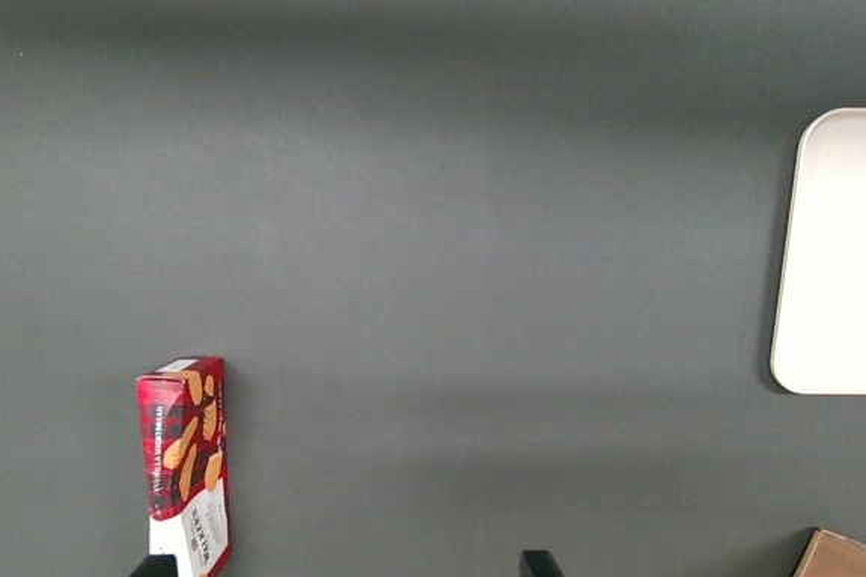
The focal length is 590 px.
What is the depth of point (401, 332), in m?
0.540
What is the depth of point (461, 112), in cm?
50.9
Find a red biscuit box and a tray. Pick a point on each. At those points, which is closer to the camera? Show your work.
Red biscuit box: pixel (186, 475), depth ≈ 47.1 cm
Tray: pixel (824, 256), depth ≈ 53.3 cm
Compare the depths: 47.1 < 53.3
Closer to the camera: red biscuit box
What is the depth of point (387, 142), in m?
0.512
